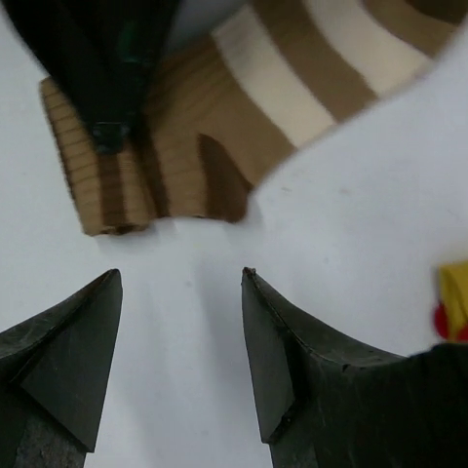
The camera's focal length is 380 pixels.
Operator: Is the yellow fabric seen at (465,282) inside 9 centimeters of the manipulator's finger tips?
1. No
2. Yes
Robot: 1.
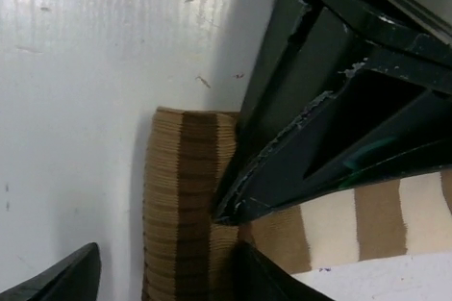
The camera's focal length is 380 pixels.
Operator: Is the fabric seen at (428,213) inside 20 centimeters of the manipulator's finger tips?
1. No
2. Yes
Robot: 2.
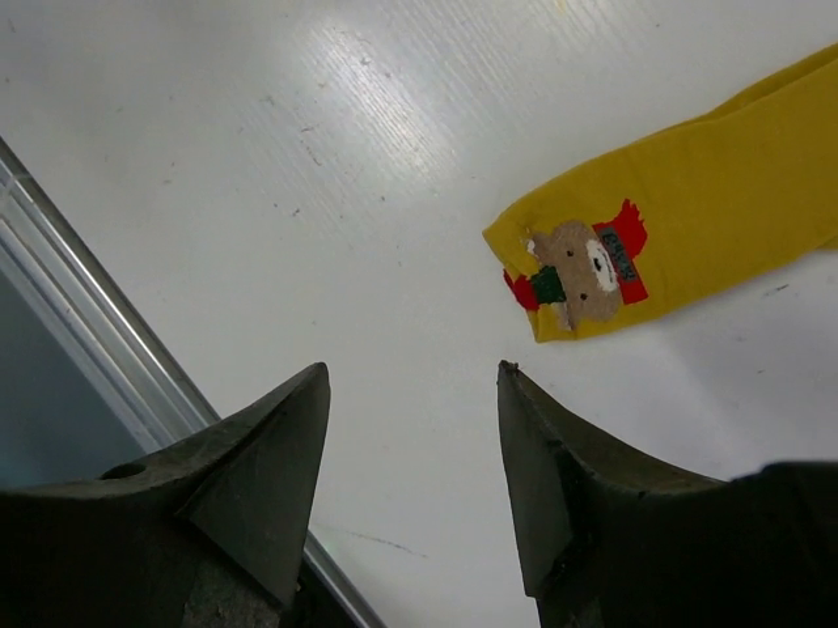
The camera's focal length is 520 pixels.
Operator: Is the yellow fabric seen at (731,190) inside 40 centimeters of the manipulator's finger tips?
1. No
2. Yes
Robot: 2.
